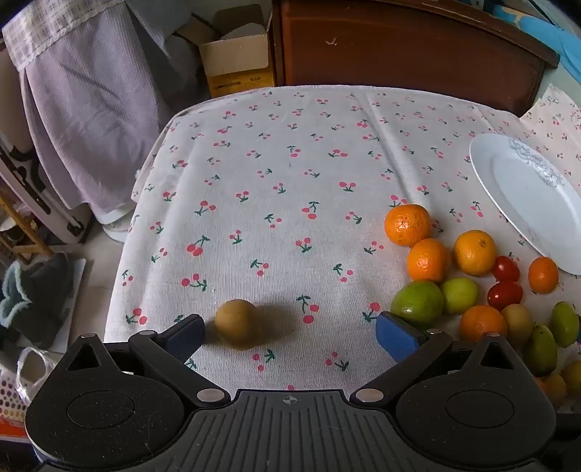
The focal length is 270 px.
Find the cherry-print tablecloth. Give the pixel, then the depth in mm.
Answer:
[275,174], 224 mm

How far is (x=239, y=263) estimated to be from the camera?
6.93 inches

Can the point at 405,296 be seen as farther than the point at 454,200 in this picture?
No

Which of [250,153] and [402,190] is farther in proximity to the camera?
[250,153]

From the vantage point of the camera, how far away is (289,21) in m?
0.246

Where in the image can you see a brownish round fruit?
(237, 329)

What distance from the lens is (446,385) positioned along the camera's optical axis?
0.058 metres

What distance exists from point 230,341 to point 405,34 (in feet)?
1.283

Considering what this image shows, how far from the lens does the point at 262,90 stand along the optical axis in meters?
0.310

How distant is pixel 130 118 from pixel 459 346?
1.714 ft

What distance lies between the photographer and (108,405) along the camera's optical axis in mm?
47

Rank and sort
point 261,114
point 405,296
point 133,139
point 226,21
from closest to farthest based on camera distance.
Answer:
point 405,296
point 261,114
point 133,139
point 226,21

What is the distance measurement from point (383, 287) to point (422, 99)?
0.301m

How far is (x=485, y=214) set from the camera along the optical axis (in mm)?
195

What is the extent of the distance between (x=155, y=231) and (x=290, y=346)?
0.441 ft

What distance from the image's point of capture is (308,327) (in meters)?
0.150

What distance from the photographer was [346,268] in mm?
171

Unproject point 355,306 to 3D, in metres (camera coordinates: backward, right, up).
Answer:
(-0.156, 0.038, -0.033)

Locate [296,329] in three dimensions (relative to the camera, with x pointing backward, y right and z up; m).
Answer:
(-0.150, 0.003, -0.044)
